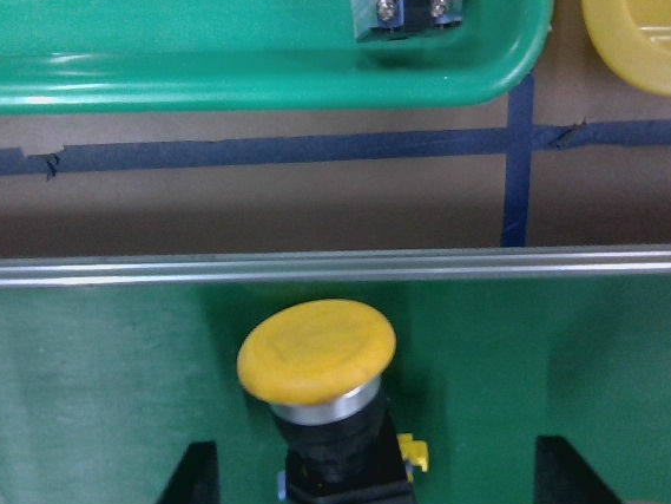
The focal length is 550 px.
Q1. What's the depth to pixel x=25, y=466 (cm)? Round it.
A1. Measured from the camera, pixel x=25, y=466 is 16 centimeters away.

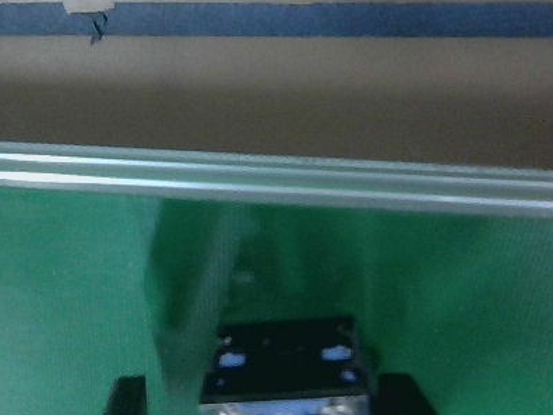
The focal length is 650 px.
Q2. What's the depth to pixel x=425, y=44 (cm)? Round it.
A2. Measured from the camera, pixel x=425, y=44 is 20 centimeters away.

